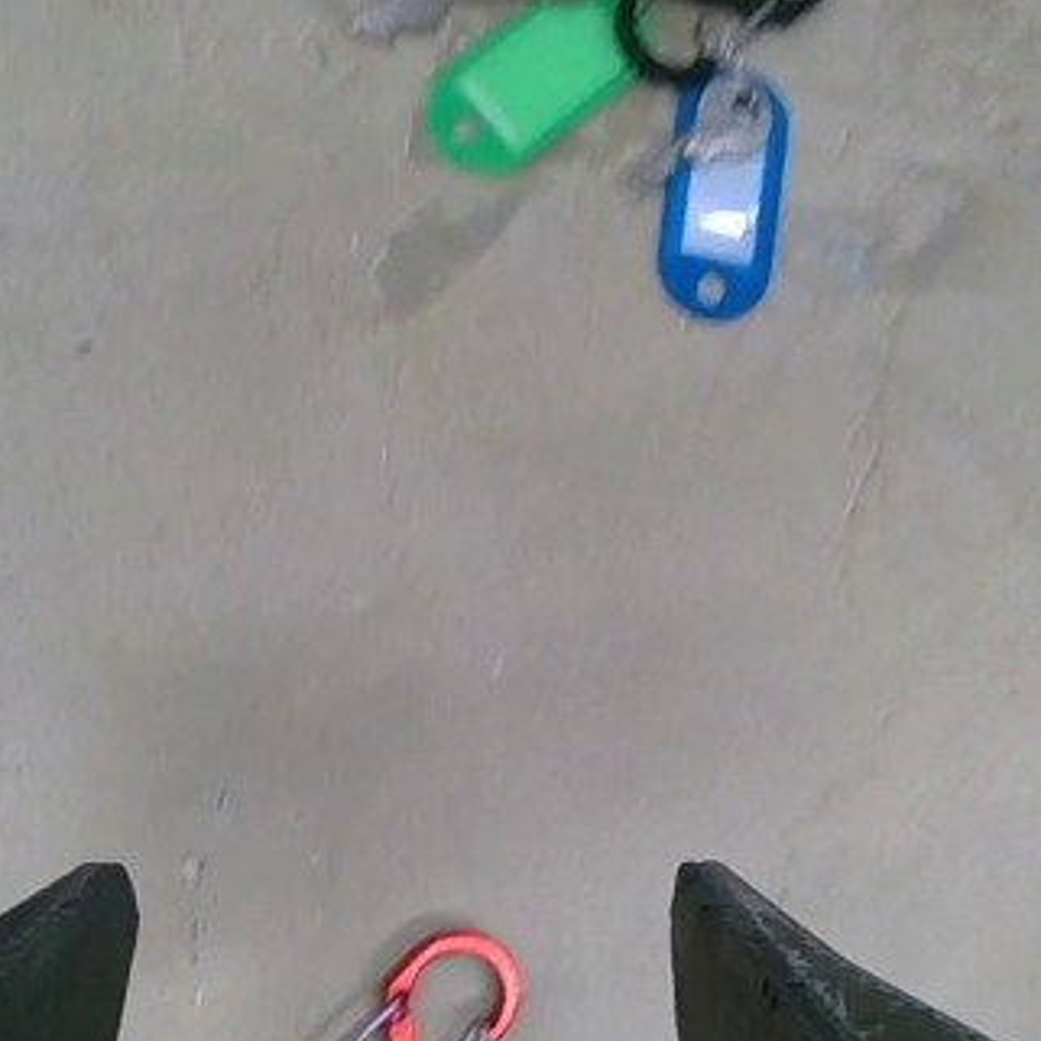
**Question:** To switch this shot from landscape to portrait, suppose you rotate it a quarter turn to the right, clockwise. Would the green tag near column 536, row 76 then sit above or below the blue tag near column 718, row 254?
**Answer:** above

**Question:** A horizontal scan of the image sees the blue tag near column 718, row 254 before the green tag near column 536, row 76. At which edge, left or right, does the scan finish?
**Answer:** left

